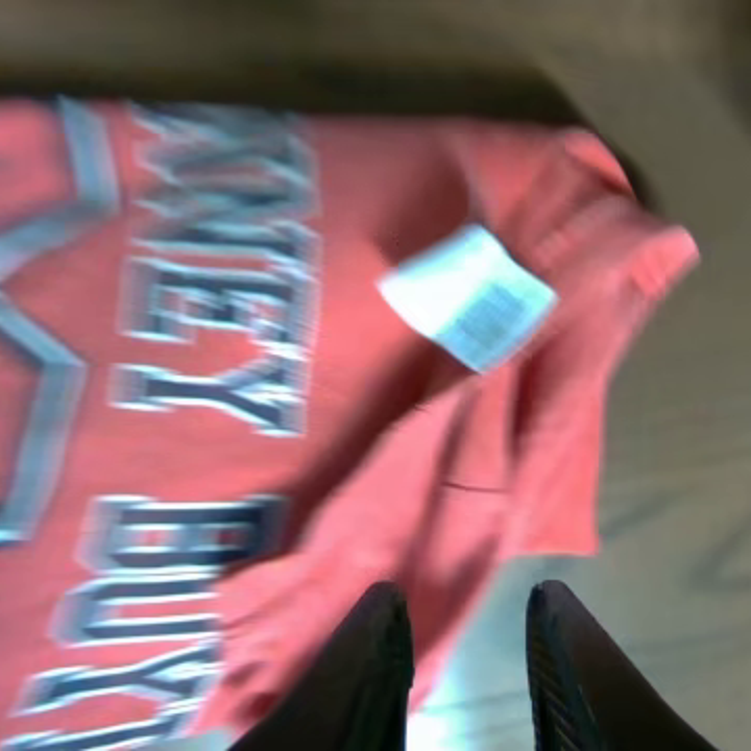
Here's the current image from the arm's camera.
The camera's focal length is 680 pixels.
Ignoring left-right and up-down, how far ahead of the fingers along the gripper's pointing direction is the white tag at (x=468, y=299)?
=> 0.110m
